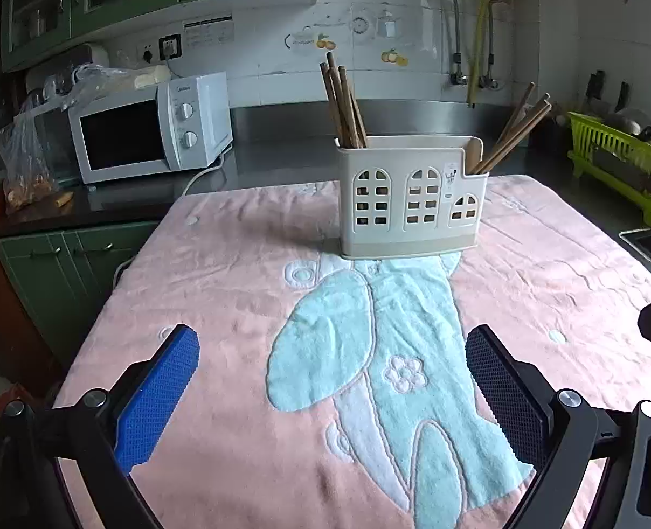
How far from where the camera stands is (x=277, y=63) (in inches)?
38.40

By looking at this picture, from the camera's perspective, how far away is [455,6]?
857 millimetres

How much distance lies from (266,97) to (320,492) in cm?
114.1

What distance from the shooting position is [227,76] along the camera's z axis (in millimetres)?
981

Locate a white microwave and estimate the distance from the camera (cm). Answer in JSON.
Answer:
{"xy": [149, 133], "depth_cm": 73.5}

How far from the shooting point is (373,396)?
26.2cm

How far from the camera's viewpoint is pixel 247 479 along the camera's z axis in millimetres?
199

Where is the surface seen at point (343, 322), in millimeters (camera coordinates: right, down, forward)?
(18, 59, 335)

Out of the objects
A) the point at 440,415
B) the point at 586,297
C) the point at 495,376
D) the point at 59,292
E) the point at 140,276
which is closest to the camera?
the point at 495,376

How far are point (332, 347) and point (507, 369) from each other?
0.772 ft

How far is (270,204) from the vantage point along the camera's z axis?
22.73 inches

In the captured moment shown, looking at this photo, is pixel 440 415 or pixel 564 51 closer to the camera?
pixel 440 415

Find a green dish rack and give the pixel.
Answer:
[642,171]

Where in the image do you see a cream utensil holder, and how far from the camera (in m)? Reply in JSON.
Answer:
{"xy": [410, 203], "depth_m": 0.386}

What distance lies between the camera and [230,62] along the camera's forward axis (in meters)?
0.955

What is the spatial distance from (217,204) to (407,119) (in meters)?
0.822

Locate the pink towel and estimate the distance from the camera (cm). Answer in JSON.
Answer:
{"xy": [233, 273], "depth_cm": 40.8}

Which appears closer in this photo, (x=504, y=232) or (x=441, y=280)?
(x=441, y=280)

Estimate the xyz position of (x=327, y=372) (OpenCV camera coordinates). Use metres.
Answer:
(0.001, 0.096, 0.284)

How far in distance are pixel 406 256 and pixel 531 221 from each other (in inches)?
10.28

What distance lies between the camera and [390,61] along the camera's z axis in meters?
0.994
